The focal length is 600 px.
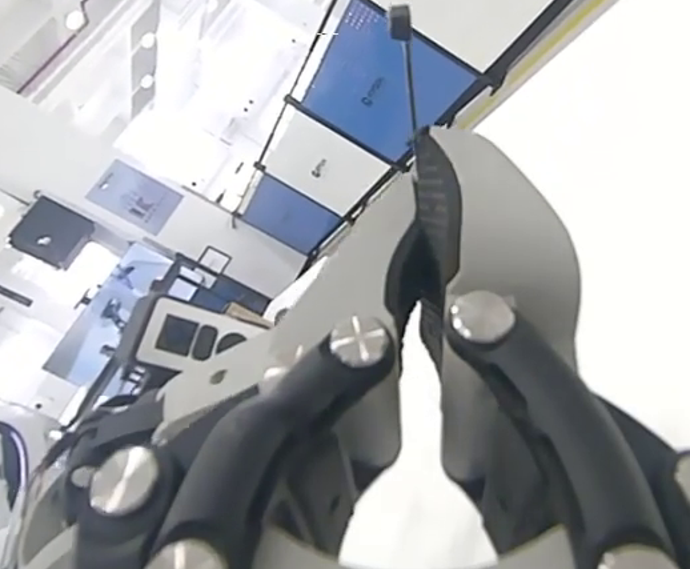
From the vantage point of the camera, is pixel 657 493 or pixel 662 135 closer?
pixel 657 493

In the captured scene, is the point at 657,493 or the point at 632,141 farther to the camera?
the point at 632,141

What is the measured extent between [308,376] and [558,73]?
548 millimetres

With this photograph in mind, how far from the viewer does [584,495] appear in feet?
0.219

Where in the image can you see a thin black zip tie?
[406, 71]

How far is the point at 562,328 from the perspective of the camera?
3.54 inches

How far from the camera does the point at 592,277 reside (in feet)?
1.111

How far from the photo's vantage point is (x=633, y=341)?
0.918 ft

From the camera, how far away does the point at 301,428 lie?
84mm

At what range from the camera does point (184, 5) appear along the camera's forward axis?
5.348m

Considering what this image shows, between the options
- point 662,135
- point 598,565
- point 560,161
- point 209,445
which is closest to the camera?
point 598,565

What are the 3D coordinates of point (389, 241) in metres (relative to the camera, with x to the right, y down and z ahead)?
(0.009, -0.008, 0.107)

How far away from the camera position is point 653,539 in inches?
2.45

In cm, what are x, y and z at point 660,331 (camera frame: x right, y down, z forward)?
(15.0, 2.2, 26.6)

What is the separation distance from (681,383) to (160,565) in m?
0.233

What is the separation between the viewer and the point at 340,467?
0.302 feet

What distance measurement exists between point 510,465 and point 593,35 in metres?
0.535

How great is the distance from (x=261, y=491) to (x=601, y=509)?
1.53 inches
